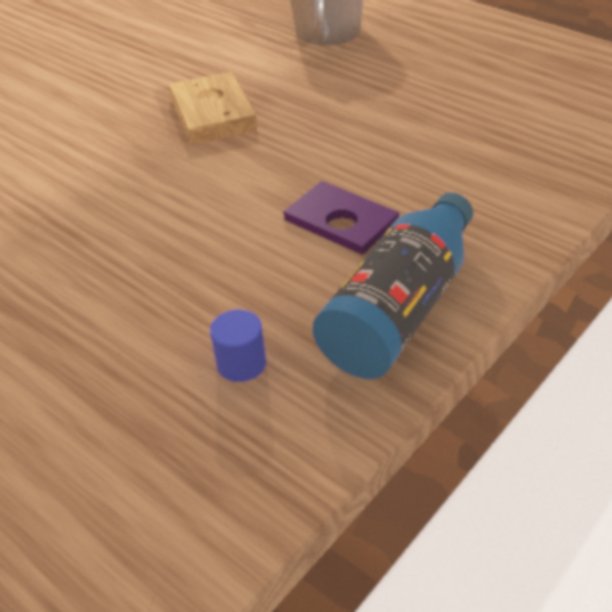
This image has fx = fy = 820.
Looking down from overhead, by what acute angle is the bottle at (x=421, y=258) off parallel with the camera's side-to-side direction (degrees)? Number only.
58
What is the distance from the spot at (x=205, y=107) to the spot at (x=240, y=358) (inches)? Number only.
13.1
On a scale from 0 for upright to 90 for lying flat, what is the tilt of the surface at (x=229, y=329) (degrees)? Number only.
90
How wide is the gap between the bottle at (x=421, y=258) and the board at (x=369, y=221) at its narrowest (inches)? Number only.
1.1
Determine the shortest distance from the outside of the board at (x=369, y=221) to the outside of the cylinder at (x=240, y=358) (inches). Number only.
4.8
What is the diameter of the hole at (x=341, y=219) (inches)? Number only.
1.0
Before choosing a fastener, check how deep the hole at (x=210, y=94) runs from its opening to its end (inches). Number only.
0.2
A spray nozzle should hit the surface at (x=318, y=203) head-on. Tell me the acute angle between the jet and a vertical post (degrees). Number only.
0
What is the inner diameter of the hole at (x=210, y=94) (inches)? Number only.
1.0
